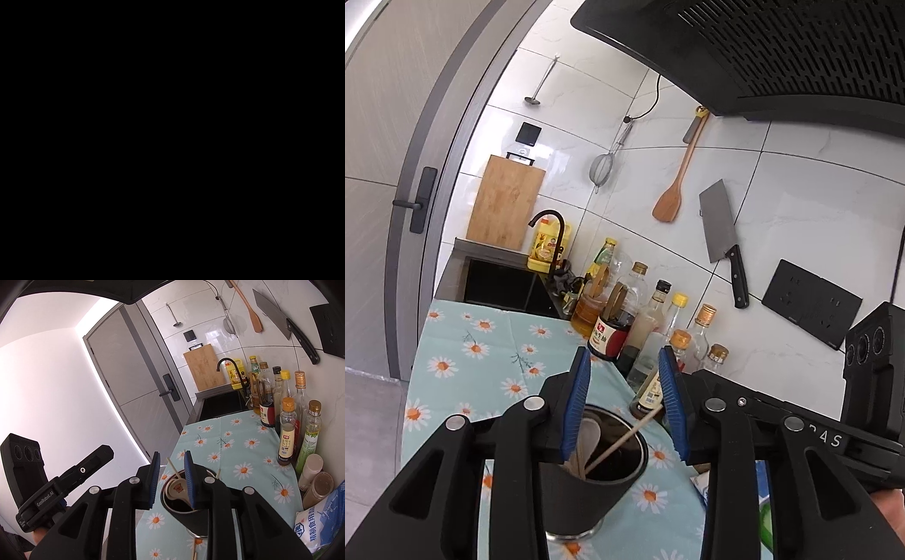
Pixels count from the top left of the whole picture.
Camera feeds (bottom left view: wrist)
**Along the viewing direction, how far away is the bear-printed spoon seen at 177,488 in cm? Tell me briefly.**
It's 23.9 cm away.

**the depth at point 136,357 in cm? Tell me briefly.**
Around 118.6 cm.

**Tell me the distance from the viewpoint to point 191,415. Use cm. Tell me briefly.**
It's about 91.5 cm away.

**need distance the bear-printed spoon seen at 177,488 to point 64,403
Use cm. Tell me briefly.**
Somewhere around 142.0 cm.

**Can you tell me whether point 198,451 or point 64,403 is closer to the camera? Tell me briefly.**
Pretty sure it's point 198,451.

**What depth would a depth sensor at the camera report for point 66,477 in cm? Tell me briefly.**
I'd say 8.5 cm.

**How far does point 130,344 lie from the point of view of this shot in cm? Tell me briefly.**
It's 112.0 cm away.

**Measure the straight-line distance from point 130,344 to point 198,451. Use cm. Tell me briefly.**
About 120.7 cm.

